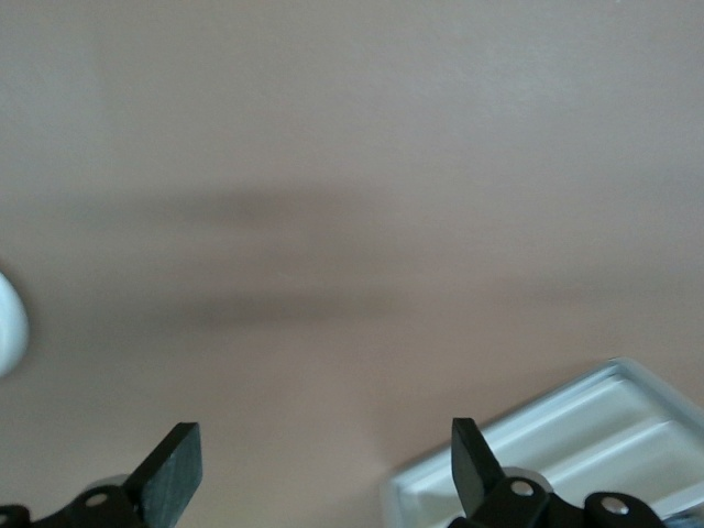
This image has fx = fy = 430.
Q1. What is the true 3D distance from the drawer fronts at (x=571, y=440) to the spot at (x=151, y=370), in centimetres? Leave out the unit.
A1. 40.4

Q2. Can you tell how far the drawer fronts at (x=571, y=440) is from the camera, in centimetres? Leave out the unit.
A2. 38.7

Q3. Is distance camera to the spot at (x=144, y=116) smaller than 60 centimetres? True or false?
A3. True.

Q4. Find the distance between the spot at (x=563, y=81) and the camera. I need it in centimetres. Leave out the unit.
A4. 34.9

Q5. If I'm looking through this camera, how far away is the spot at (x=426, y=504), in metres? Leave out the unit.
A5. 0.422

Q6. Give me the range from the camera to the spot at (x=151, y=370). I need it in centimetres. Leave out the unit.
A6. 41.7

